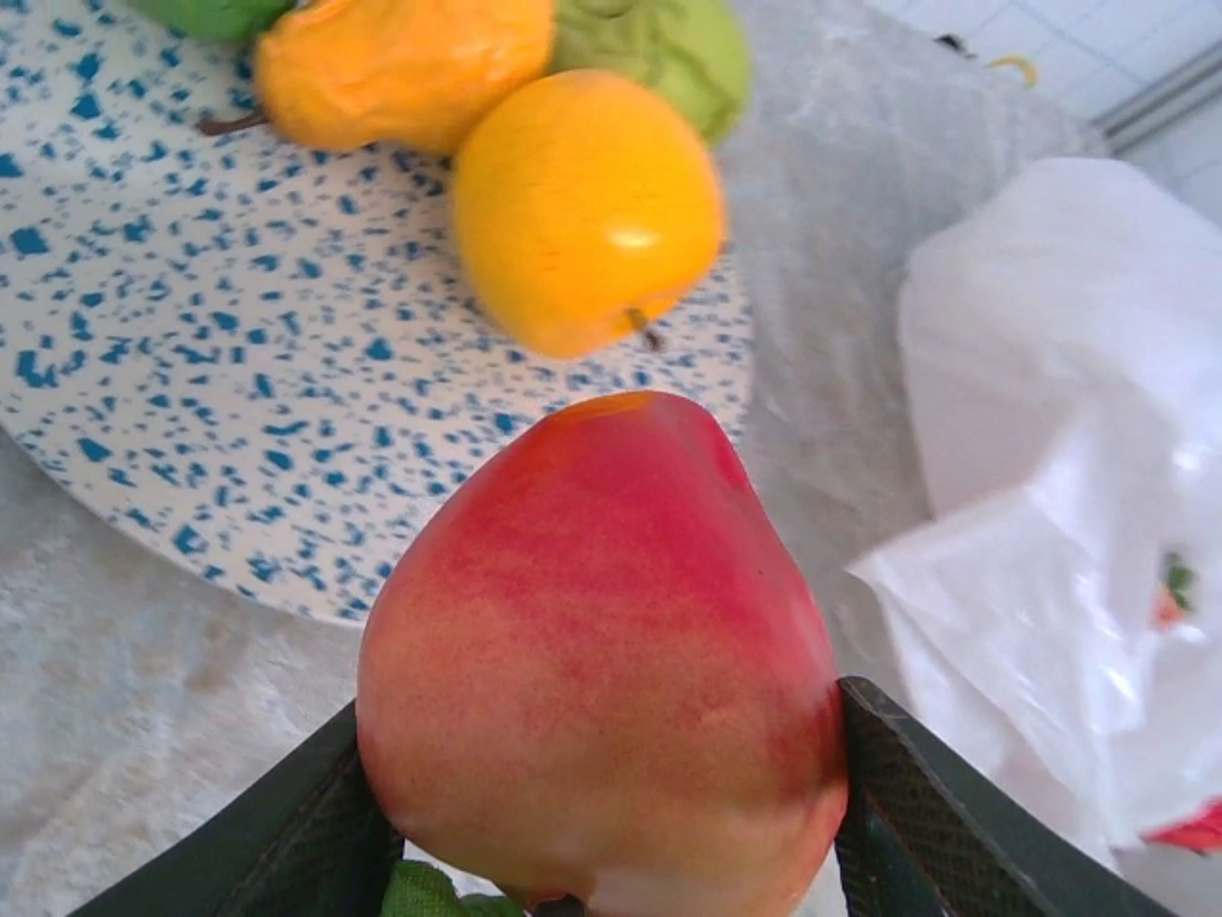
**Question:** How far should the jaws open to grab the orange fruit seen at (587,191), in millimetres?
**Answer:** 74 millimetres

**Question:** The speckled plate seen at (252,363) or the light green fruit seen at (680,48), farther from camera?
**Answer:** the light green fruit

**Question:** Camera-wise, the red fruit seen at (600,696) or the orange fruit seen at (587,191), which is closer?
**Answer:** the red fruit

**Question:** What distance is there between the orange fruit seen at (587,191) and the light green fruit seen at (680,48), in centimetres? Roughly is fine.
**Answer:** 8 centimetres

